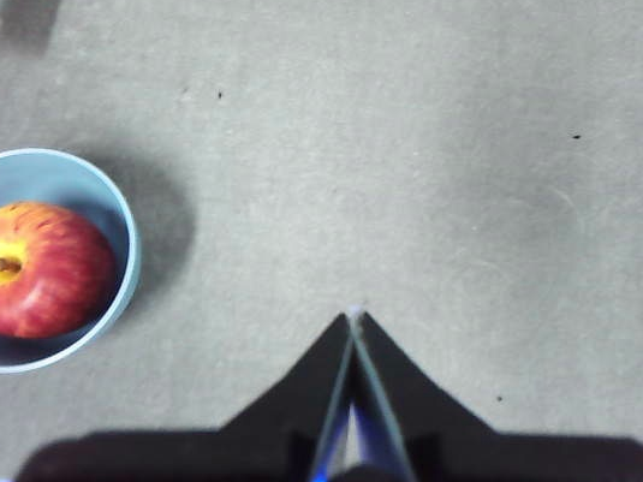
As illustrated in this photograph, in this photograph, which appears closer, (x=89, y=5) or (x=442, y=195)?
(x=442, y=195)

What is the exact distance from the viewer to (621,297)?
0.341 m

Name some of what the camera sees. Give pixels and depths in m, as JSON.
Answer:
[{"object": "apple", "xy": [37, 271], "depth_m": 0.283}, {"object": "bowl", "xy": [131, 273], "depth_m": 0.293}]

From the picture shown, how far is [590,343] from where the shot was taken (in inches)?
13.21

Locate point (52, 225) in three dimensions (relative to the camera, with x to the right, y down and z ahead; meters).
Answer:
(-0.139, -0.008, 0.292)

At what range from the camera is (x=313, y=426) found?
81mm

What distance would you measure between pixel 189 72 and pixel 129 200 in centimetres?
9.8

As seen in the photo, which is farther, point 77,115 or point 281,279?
point 77,115

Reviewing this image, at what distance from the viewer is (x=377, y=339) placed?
0.113 meters

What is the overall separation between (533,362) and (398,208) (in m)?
0.128

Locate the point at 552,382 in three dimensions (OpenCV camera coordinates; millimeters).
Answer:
(142, 88, 331)

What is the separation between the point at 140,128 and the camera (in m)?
0.373

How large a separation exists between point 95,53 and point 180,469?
0.391 metres

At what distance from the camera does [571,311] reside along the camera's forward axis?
0.340 m

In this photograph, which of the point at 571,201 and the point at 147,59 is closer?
the point at 571,201

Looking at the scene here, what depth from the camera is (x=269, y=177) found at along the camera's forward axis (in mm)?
364

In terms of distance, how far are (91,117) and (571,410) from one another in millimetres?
362

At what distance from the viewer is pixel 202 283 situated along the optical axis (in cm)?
34.9
